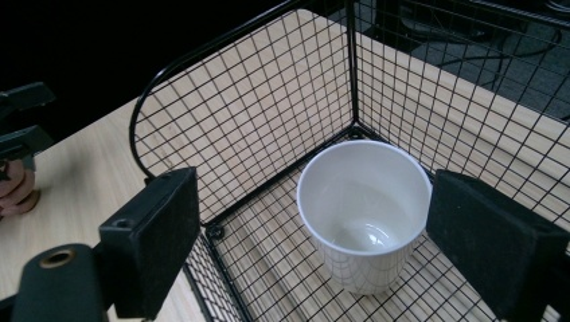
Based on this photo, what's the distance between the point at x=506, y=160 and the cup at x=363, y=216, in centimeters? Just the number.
15.0
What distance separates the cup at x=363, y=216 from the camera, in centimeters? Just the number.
24.0
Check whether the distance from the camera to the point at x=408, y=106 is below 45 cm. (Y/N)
Y
